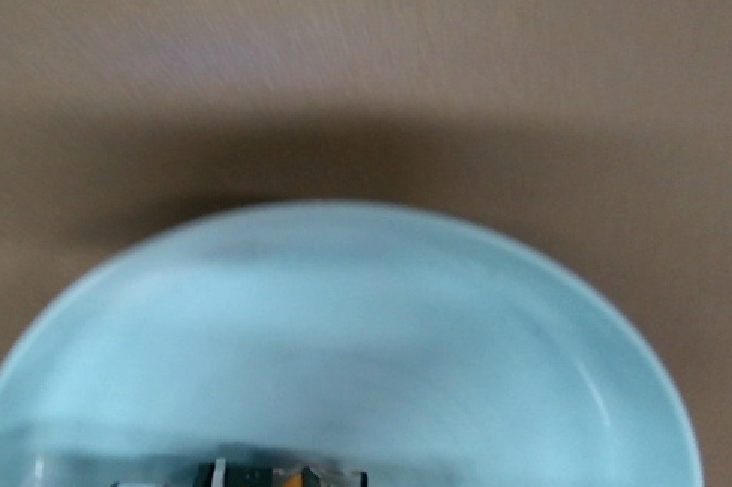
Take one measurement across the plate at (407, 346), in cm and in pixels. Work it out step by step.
Real size ~ 15.9 cm
Edges: (5, 361), (696, 453)
Size in pixels = sqrt((696 - 5)**2 + (453 - 361)**2) = 697 px
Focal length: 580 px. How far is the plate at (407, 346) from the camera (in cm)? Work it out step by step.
Depth = focal length * real size / size in pixels = 580 * 15.9 / 697 = 13.2 cm
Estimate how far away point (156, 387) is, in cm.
15.1
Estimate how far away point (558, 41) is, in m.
0.119
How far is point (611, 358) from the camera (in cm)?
13.3
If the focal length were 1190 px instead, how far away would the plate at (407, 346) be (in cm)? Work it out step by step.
Depth = focal length * real size / size in pixels = 1190 * 15.9 / 697 = 27.1 cm
